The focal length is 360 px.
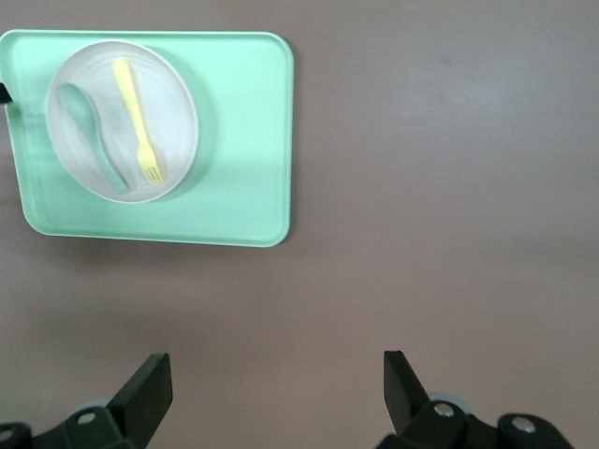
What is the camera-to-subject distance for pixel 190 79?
0.448 metres

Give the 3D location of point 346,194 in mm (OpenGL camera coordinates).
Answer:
(58, 41, -470)

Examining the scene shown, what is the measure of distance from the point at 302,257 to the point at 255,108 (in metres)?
0.203

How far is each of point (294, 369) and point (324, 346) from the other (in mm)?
61

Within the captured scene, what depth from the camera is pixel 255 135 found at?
459 millimetres

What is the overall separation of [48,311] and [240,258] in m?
0.321

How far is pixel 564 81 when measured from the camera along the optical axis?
41.5 centimetres

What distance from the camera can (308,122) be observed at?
0.452 m

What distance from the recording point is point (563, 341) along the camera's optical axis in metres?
0.494

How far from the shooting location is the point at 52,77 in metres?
0.462

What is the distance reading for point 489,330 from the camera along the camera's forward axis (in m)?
0.500

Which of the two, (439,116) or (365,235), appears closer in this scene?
(439,116)

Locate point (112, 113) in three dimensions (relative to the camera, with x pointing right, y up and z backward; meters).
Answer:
(-0.244, 0.145, -0.464)

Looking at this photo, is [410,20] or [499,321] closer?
[410,20]

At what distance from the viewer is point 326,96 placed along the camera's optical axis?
0.442 meters

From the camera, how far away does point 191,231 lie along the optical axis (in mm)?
498

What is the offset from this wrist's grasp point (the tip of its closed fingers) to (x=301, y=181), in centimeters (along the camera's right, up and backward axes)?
(1.1, 11.8, -30.7)

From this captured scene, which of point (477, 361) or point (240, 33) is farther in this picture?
point (477, 361)

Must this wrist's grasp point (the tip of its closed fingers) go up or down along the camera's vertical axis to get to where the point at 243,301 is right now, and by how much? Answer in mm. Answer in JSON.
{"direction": "down", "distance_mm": 49}

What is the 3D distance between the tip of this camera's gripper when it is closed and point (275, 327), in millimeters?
375

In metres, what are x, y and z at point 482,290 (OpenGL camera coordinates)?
(0.244, -0.087, -0.486)

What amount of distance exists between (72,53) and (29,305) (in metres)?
0.381

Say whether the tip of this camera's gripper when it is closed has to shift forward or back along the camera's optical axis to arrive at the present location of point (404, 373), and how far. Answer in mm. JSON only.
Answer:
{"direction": "back", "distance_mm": 37}

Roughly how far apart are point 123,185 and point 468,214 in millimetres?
455

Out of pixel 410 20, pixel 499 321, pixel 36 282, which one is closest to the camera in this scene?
pixel 410 20

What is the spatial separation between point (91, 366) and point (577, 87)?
776mm

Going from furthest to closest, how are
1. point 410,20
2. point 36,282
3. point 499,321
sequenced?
point 36,282, point 499,321, point 410,20
